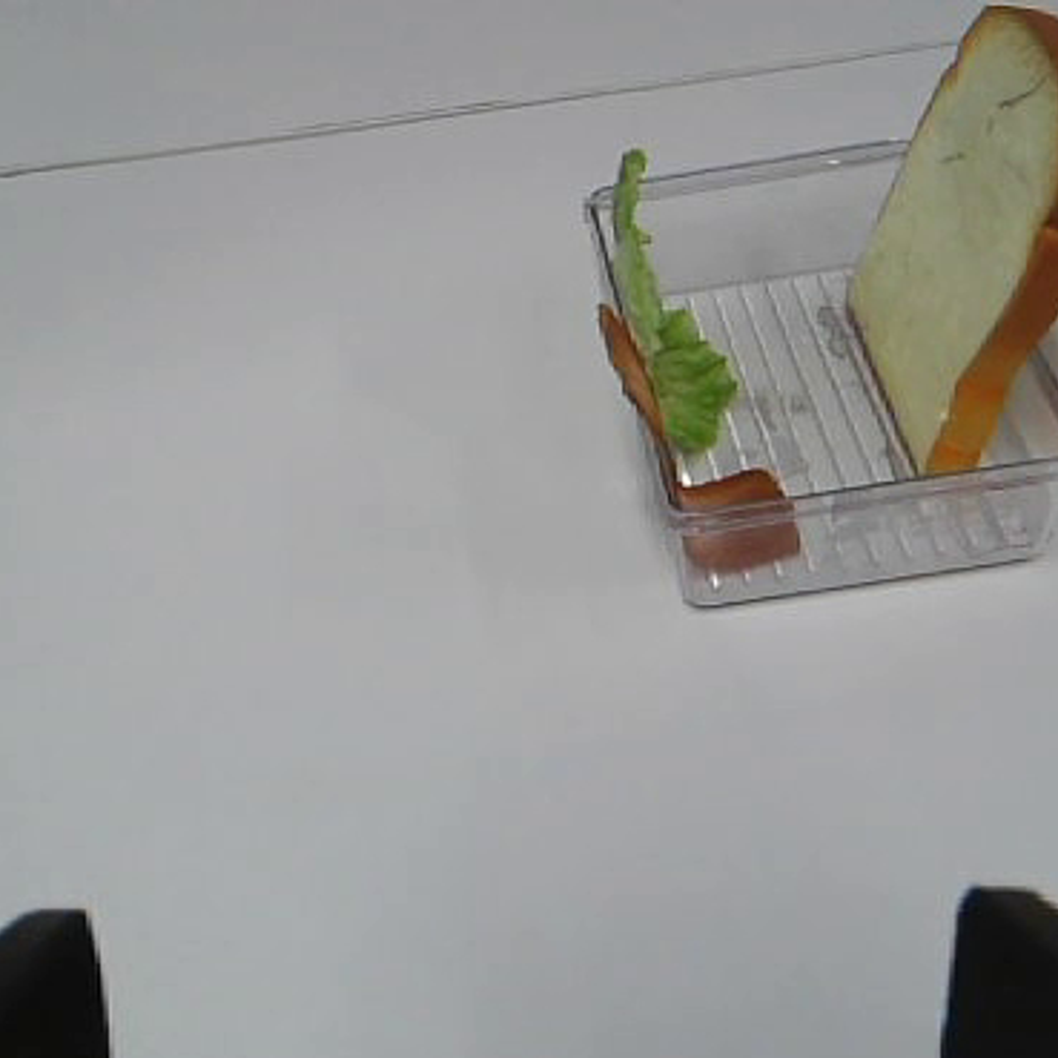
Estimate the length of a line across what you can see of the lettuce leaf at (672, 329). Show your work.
True span ≈ 10.0 cm
Edge pixels: (619, 182), (714, 443)
Span in pixels = √((714 − 619)² + (443 − 182)²) = 278 px
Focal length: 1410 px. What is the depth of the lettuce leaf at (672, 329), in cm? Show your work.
Depth = focal length × true span / span in pixels = 1410 × 10.0 / 278 = 50.7 cm
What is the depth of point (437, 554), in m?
0.50
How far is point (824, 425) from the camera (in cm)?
53.1
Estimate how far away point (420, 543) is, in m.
0.51
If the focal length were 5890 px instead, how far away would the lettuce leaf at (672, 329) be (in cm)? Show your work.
Depth = focal length × true span / span in pixels = 5890 × 10.0 / 278 = 211.9 cm
